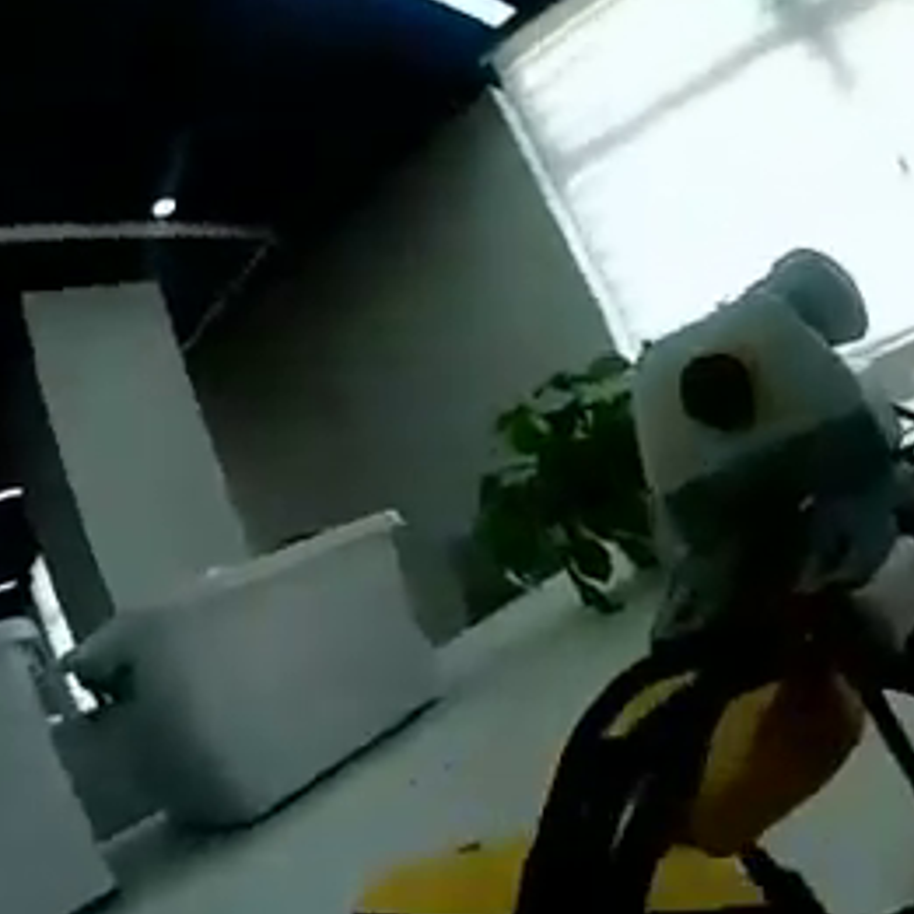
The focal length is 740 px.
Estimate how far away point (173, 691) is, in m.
0.608
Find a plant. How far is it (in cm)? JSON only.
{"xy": [565, 502], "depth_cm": 97.0}
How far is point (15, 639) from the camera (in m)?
0.512
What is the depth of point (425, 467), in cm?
333.1
